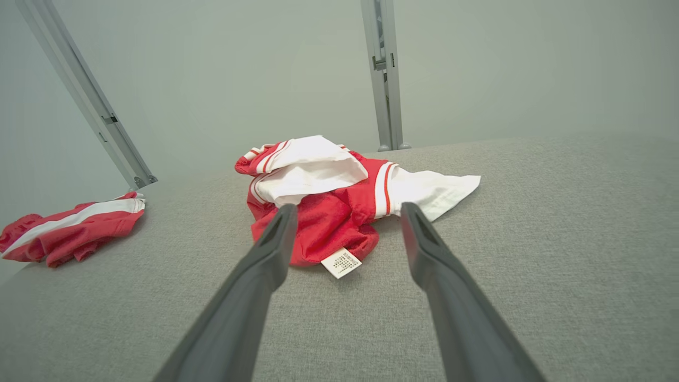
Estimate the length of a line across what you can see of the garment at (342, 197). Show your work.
Physical size ~ 27.8 cm
Opposite edges: (249, 207), (478, 183)
Size in the image = sqrt((478 - 249)**2 + (207 - 183)**2) = 230 px
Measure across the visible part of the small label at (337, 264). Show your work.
Physical size ~ 2.6 cm
Opposite edges: (328, 270), (353, 255)
Size in the image = sqrt((353 - 328)**2 + (270 - 255)**2) = 29 px
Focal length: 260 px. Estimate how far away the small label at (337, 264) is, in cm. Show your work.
Distance from the camera = focal length * physical size / size in the image = 260 * 2.6 / 29 = 23.3 cm
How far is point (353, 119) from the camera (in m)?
0.81
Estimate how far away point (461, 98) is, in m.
0.72
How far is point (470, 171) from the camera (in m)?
0.36
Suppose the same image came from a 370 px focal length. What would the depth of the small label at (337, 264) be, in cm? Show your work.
Distance from the camera = focal length * physical size / size in the image = 370 * 2.6 / 29 = 33.2 cm
